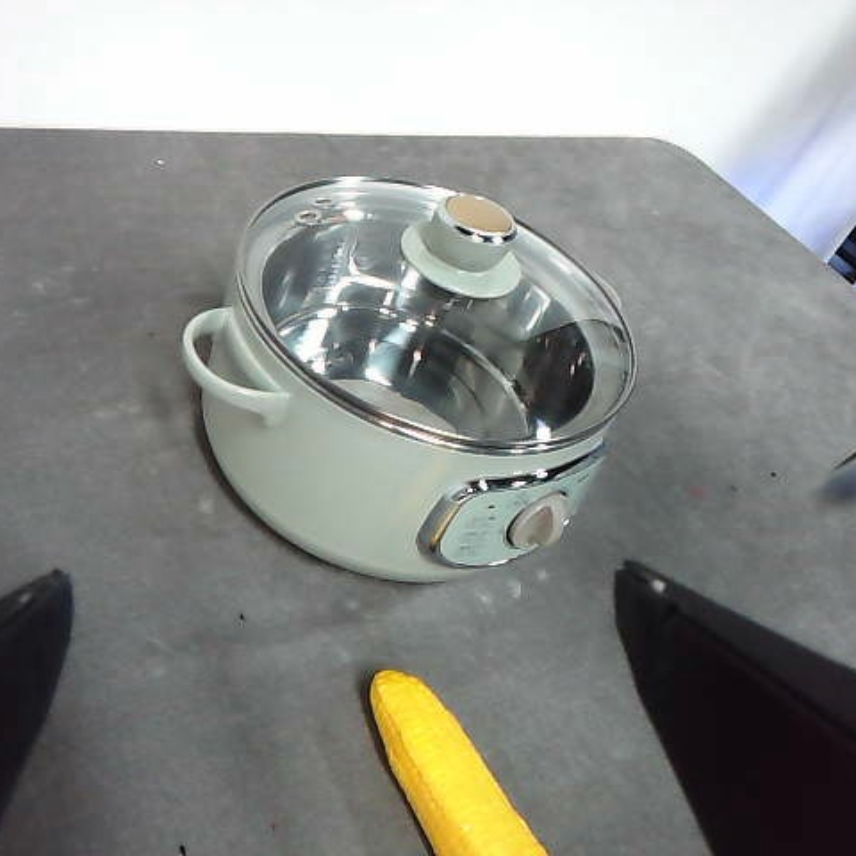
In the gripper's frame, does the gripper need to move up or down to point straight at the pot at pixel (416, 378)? down
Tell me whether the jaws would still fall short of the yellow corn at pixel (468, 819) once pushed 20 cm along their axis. no
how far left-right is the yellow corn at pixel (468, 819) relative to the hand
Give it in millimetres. 54 to the right
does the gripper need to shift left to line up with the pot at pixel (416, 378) no
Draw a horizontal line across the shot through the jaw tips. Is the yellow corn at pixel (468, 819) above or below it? below
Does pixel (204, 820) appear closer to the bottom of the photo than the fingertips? yes
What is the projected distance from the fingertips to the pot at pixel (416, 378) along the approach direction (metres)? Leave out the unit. 0.433
